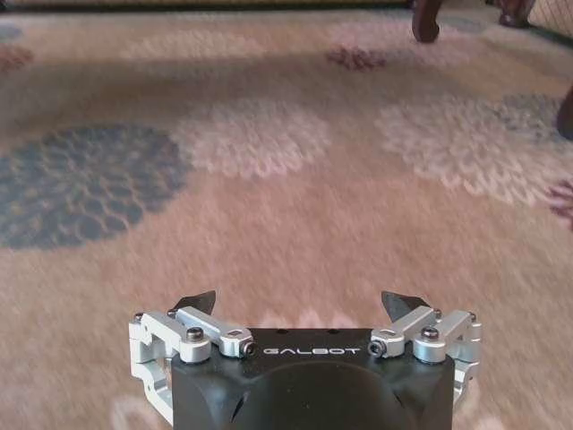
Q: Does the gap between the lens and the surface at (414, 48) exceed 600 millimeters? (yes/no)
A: yes
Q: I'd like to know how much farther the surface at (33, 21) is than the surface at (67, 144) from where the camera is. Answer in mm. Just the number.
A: 551
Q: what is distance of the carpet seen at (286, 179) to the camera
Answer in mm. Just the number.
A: 654
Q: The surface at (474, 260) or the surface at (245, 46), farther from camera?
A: surface at (245, 46)
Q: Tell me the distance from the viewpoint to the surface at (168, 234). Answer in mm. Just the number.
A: 542
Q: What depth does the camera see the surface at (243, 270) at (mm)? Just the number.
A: 495
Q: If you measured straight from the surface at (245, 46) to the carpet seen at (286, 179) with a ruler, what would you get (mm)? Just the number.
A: 721
